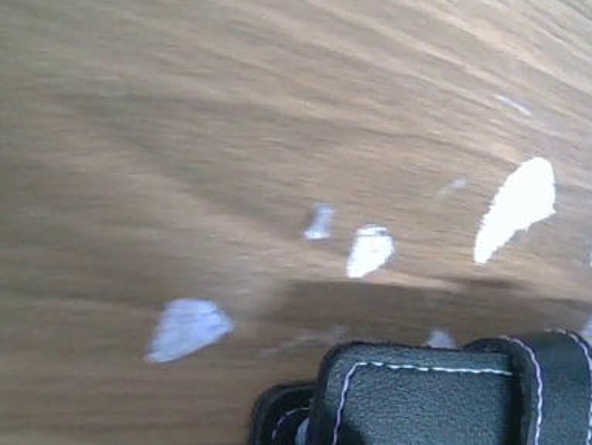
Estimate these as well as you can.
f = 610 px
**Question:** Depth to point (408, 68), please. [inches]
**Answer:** about 4.1in

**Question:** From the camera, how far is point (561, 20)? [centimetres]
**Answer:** about 12.5cm

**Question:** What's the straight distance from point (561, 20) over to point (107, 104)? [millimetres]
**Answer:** about 94mm

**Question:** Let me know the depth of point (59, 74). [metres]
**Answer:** about 0.075m

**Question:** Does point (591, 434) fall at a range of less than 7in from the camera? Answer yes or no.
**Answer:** yes

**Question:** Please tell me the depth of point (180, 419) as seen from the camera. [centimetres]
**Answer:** about 8.7cm

